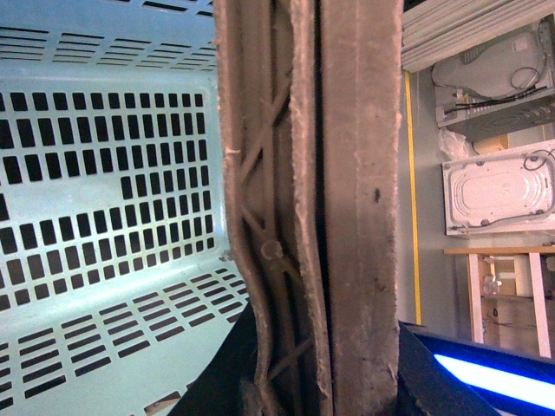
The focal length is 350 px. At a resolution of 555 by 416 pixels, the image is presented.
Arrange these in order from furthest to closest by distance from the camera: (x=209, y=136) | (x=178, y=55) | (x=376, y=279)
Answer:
(x=209, y=136) → (x=178, y=55) → (x=376, y=279)

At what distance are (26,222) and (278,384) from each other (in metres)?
0.291

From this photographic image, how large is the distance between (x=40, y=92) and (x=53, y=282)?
0.159m

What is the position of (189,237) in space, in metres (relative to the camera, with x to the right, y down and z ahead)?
(-0.093, 0.026, 0.367)

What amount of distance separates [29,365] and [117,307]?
0.258 feet

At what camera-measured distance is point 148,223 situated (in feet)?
1.105

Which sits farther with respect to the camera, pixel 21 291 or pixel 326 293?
pixel 21 291

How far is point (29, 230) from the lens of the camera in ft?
0.927

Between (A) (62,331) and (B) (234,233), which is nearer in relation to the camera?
(B) (234,233)

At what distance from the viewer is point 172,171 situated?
1.121ft

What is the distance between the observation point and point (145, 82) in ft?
1.014

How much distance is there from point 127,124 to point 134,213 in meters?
0.082

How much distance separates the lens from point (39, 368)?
0.257 meters

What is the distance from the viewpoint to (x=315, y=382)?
0.076m

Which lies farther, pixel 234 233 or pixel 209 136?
pixel 209 136

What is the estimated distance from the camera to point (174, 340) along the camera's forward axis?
11.15 inches

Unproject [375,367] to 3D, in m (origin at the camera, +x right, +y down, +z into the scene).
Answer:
(0.021, 0.033, 0.072)

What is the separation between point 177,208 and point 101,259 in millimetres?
85

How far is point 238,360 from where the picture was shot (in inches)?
3.14

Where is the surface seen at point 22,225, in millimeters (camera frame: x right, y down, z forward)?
(-207, 11, 280)

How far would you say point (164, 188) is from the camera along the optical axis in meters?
0.340

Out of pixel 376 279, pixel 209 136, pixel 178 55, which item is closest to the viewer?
pixel 376 279
